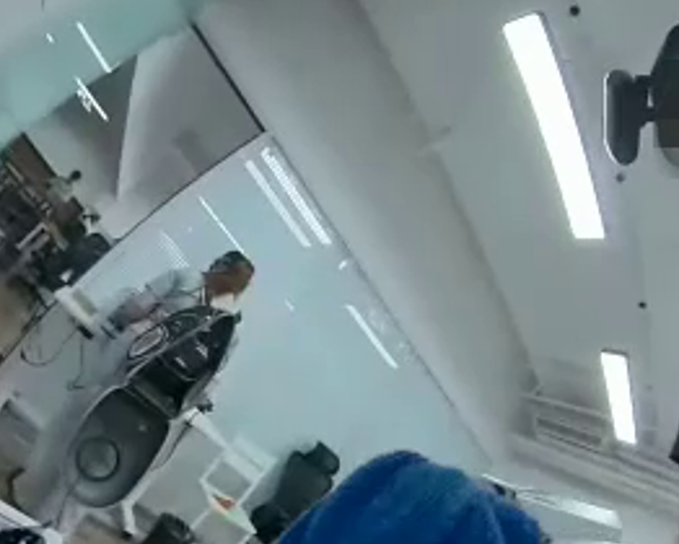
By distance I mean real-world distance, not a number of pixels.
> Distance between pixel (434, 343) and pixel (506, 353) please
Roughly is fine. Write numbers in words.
eighty-nine centimetres
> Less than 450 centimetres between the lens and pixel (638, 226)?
yes
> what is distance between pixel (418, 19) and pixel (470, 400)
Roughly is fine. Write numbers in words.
three hundred thirty-two centimetres
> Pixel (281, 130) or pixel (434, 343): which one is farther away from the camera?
pixel (434, 343)
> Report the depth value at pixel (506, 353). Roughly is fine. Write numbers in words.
three hundred sixty-eight centimetres
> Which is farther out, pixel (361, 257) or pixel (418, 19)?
pixel (361, 257)
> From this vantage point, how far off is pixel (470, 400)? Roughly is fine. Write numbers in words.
three hundred sixty-four centimetres
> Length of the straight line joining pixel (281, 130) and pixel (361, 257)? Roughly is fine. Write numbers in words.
one hundred ten centimetres
